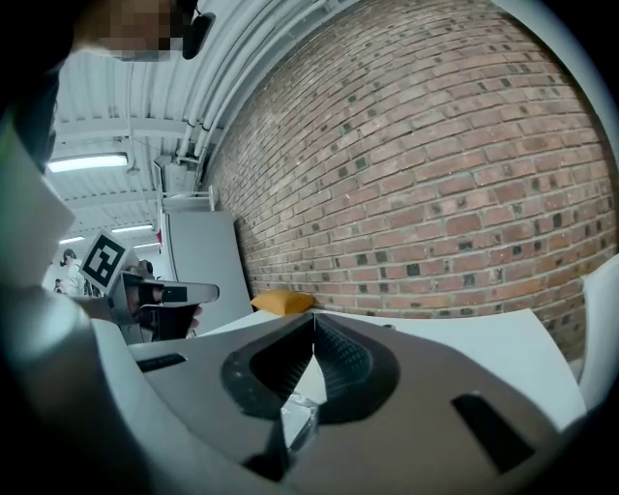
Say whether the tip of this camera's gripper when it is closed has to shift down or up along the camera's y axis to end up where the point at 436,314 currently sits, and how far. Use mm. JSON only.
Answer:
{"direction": "down", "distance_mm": 184}

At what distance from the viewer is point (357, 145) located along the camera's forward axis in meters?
0.481

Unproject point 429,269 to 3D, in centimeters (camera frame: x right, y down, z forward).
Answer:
(38.0, 7.7, 39.2)

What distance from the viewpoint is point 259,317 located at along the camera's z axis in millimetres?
753

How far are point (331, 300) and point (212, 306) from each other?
2.830 feet

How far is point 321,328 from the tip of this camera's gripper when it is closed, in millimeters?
20

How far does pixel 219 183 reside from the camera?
1512 mm

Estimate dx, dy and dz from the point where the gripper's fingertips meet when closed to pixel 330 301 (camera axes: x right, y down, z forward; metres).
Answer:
(0.098, 0.217, 0.569)

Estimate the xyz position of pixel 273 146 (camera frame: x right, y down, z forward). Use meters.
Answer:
(-0.236, -0.612, 0.791)

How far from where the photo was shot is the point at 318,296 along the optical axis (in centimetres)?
71.9

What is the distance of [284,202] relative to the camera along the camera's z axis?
0.786 m

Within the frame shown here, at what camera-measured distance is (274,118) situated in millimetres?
755

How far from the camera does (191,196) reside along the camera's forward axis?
142.1 centimetres

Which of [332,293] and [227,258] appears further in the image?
[227,258]

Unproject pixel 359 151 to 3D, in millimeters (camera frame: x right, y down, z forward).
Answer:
(180, -354, 482)

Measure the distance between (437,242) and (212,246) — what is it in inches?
50.85

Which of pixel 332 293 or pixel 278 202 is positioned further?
pixel 278 202

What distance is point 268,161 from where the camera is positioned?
83.7cm

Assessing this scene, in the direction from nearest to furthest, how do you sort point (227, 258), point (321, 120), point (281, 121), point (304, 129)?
point (321, 120) < point (304, 129) < point (281, 121) < point (227, 258)

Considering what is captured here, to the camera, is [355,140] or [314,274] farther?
[314,274]

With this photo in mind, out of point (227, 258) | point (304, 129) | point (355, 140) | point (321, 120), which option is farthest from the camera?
point (227, 258)

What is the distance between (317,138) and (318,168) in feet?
0.490

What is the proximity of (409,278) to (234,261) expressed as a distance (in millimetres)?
1163

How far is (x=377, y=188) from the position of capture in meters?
0.466

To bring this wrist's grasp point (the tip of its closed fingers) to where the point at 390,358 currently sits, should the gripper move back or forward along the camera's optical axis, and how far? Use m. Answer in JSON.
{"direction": "back", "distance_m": 0.056}

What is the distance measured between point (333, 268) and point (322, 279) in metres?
0.091

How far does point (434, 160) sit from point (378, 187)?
20.3 centimetres
